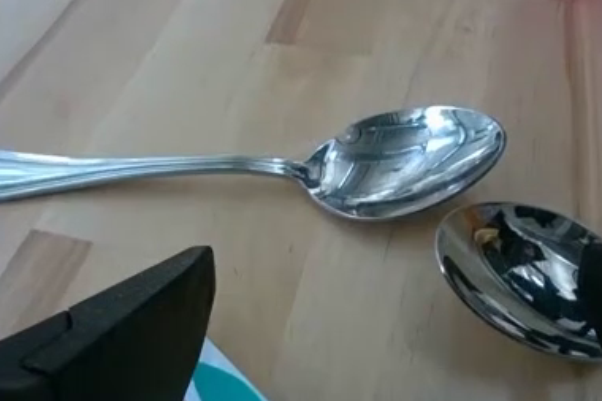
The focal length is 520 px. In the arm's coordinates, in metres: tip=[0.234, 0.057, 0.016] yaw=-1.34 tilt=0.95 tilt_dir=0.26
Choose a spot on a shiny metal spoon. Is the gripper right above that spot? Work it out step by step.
Shiny metal spoon: pixel (412, 154)
Spot straight below the gripper: (394, 324)
Offset right in the image ≈ 0.006 m
Offset up in the image ≈ 0.044 m
Image right, in the arm's axes = (cos(yaw), sin(yaw)) = (cos(-1.34), sin(-1.34)) = (0.229, -0.973)
Image up, in the arm's axes = (-sin(yaw), cos(yaw)) = (0.973, 0.229)
Move = offset right × image right + offset up × image up = 0.006 × (0.229, -0.973) + 0.044 × (0.973, 0.229) = (0.044, 0.004) m
New position = tip + move = (0.234, 0.057) + (0.044, 0.004) = (0.278, 0.061) m
Distance to move = √(0.044² + 0.004²) = 0.044 m
Lined up (within 0.02 m)? 0.044 ≥ 0.02, so no
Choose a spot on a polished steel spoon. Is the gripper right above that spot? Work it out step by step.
Polished steel spoon: pixel (510, 244)
Spot straight below the gripper: (394, 324)
Offset right in the image ≈ 0.030 m
Offset up in the image ≈ 0.014 m
Image right, in the arm's axes = (cos(yaw), sin(yaw)) = (cos(-1.34), sin(-1.34)) = (0.229, -0.973)
Image up, in the arm's axes = (-sin(yaw), cos(yaw)) = (0.973, 0.229)
Move = offset right × image right + offset up × image up = 0.030 × (0.229, -0.973) + 0.014 × (0.973, 0.229) = (0.020, -0.026) m
New position = tip + move = (0.234, 0.057) + (0.020, -0.026) = (0.254, 0.031) m
Distance to move = √(0.020² + (-0.026)²) = 0.033 m
Lined up (within 0.02 m)? 0.033 ≥ 0.02, so no
